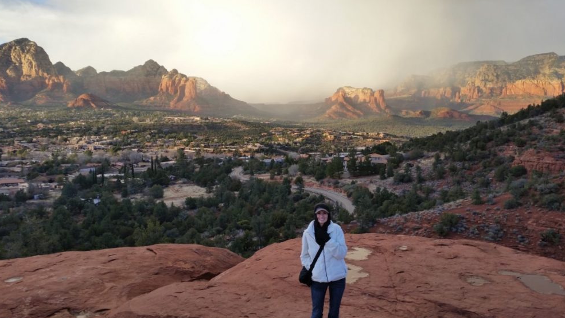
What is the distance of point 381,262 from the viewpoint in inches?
336

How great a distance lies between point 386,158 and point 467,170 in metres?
21.8

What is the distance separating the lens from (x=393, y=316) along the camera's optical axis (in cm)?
600

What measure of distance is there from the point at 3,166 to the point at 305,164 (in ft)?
171

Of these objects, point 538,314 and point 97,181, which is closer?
point 538,314

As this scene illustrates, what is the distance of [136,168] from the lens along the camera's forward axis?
6385 cm

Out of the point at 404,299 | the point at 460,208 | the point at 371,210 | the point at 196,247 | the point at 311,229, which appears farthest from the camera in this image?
the point at 371,210

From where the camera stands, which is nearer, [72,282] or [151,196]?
[72,282]

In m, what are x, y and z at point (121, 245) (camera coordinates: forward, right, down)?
(24.04, -10.90, 5.85)

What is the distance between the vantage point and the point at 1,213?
34.8 meters

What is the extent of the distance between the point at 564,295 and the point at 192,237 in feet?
74.6

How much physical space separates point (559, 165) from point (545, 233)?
14050 mm

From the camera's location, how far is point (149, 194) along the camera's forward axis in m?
44.9

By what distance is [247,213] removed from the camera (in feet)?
105

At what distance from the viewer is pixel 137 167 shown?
6445 cm

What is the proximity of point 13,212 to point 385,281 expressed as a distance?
37.3 meters

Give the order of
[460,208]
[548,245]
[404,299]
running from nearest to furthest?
[404,299] < [548,245] < [460,208]

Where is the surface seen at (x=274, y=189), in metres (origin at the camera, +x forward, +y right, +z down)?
(39.44, -0.89, 3.37)

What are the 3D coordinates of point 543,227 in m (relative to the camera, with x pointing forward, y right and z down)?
(15.16, 11.31, 2.97)

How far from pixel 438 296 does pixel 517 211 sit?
528 inches

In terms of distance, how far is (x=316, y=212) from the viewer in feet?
17.0

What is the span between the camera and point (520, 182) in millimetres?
21148
